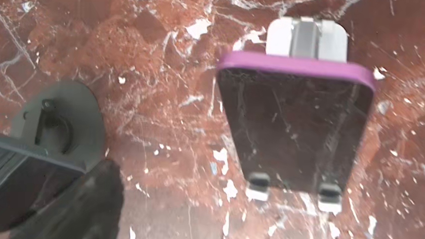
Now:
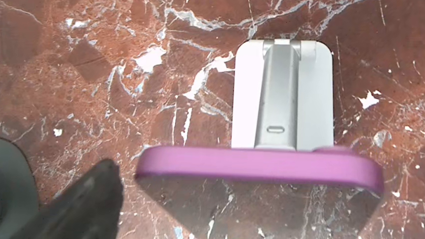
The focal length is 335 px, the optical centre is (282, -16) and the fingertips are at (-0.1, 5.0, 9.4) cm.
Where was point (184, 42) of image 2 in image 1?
[226, 17]
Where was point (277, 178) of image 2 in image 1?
[308, 75]
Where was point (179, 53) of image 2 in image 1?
[222, 25]
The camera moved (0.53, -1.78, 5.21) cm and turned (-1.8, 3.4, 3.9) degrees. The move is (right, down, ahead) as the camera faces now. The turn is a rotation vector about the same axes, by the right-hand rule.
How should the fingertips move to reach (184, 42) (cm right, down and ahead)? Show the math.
In image 1: (226, 17)
Lens distortion: small
Corrected for the turn = (226, 17) rotated by (1.8, -3.4, -3.9) degrees = (208, 11)
Disparity in y = 11 - 42 = -31 px
Pixels from centre = 11 - (-16) = 27 px
Depth = (focal length * move down - pixels from centre * move ahead) / disparity = (335 * (-1.78) - 27 * 5.21) / (-31) = (-596.3 - 140.67) / (-31) = -736.97 / (-31) = 23.8 cm
Right of the camera ≈ -7.0 cm
Down from the camera ≈ 3.9 cm
Offset = (right, down, depth) - fingertips = (-7.0, 3.9, 23.8) - (-0.1, 5.0, 9.4) = (-6.9, -1.1, 14.4) cm
Between the fingers? no
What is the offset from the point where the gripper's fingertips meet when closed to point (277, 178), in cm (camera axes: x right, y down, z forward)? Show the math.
In image 1: (308, 75)
Lens distortion: small
Corrected for the turn = (308, 75) rotated by (1.8, -3.4, -3.9) degrees = (294, 62)
Disparity in y = 62 - 178 = -116 px
Pixels from centre = 62 - (-16) = 78 px
Depth = (focal length * move down - pixels from centre * move ahead) / disparity = (335 * (-1.78) - 78 * 5.21) / (-116) = (-596.3 - 406.38) / (-116) = -1002.68 / (-116) = 8.6 cm
Right of the camera ≈ -0.1 cm
Down from the camera ≈ 4.7 cm
Offset = (right, down, depth) - fingertips = (-0.1, 4.7, 8.6) - (-0.1, 5.0, 9.4) = (0.0, -0.3, -0.8) cm
Between the fingers? yes
